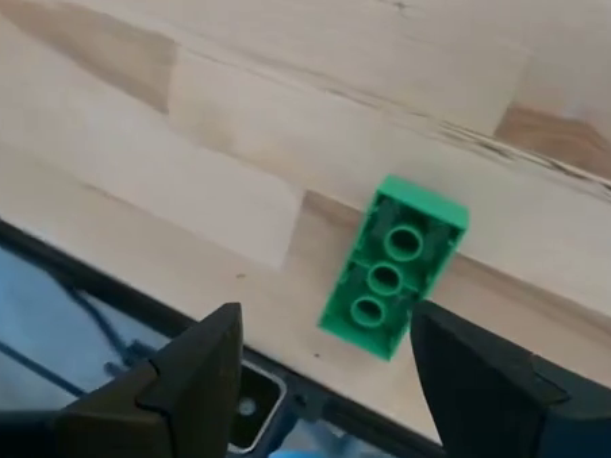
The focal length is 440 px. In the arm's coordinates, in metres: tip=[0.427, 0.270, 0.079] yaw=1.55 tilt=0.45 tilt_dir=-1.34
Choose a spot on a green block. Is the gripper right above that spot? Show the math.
Green block: at (415, 222)
Spot straight below the gripper: (385, 235)
Offset right in the picture: about 0.009 m
Offset up in the picture: about 0.006 m
Picture right, in the arm's axes = (cos(yaw), sin(yaw)) = (cos(1.55), sin(1.55)) = (0.021, 1.000)
Picture up, in the arm's axes = (-sin(yaw), cos(yaw)) = (-1.000, 0.021)
Move = offset right * picture right + offset up * picture up = 0.009 * (0.021, 1.000) + 0.006 * (-1.000, 0.021) = (-0.006, 0.009) m
Goal = tip + move = (0.427, 0.270) + (-0.006, 0.009) = (0.421, 0.279) m
Distance to move = sqrt((-0.006)^2 + 0.009^2) = 0.011 m
Lined up (within 0.02 m)? 0.011 < 0.02, so yes
